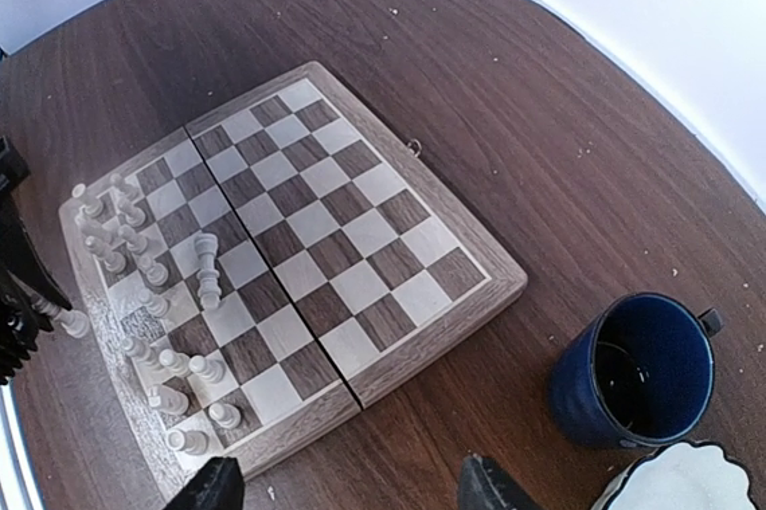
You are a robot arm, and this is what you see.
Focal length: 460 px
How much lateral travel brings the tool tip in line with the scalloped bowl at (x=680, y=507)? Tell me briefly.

21.2 centimeters to the right, more or less.

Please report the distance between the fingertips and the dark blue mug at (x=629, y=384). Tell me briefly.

Close to 27.0 centimeters.

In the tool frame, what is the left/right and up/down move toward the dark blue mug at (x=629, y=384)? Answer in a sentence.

The gripper should go 20.0 centimeters to the right and 11.3 centimeters down.

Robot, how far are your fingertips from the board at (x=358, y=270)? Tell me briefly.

About 22.2 centimeters from the board at (x=358, y=270).

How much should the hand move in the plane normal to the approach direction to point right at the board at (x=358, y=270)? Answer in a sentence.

Aligning the claw with the board at (x=358, y=270) in the tool frame takes 0.8 centimeters to the right and 5.7 centimeters down.

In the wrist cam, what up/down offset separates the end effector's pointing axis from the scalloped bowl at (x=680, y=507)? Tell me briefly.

Looks like 14.9 centimeters down.

